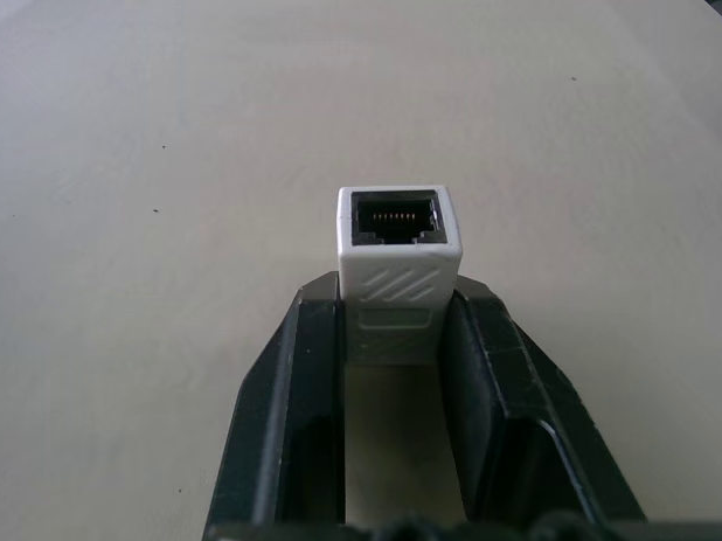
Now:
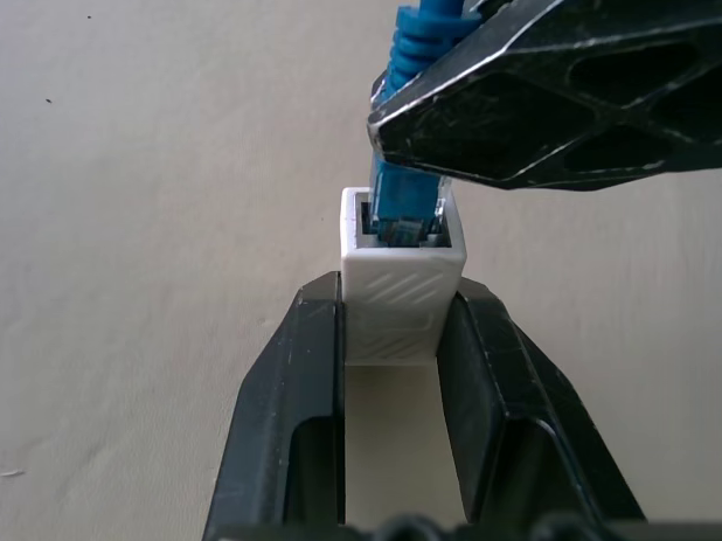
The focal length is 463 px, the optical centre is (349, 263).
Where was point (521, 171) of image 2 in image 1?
moved
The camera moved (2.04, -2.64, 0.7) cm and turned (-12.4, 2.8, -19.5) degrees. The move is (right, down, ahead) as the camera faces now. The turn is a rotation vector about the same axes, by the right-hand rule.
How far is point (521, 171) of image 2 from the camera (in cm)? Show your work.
In image 1: it moved, so can't triangulate
Depth by eye ≈ 6.3 cm
